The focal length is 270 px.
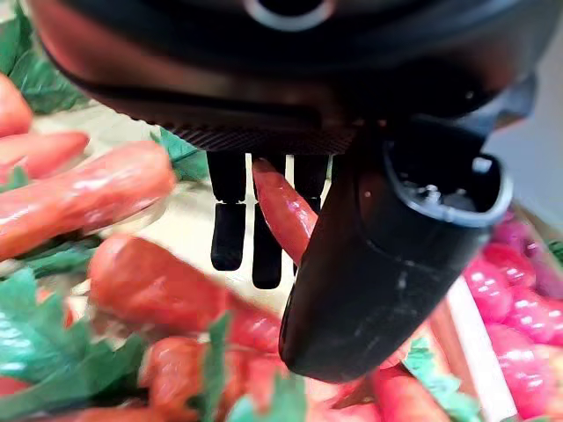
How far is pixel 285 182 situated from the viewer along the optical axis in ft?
0.43

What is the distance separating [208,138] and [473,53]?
66 mm

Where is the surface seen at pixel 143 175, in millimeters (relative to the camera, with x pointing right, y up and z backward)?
(-90, 28, -157)

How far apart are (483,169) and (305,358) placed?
0.227 ft

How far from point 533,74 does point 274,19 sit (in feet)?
0.17

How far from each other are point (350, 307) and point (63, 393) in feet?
0.31

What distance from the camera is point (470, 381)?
174mm

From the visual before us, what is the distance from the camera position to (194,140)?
8.1cm

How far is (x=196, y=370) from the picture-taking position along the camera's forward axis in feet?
0.32

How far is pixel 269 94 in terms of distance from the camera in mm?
52

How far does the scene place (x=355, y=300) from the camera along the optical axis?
63 mm

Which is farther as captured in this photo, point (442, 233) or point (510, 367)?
point (510, 367)

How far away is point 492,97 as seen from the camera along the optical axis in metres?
0.05

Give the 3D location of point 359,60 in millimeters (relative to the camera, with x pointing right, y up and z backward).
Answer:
(11, 27, -45)

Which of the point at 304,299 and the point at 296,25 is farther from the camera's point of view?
the point at 304,299

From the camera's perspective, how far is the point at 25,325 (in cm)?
8.8

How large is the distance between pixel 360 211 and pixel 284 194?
0.08 meters

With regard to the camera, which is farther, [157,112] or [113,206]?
[113,206]

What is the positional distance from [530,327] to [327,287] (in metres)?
0.30

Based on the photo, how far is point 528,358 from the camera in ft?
0.67

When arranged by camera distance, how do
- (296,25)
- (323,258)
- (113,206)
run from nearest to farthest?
(296,25) → (323,258) → (113,206)

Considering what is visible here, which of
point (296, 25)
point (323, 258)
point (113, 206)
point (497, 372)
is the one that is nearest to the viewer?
point (296, 25)

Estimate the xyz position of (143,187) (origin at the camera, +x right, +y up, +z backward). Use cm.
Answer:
(-9.0, 2.1, -15.7)
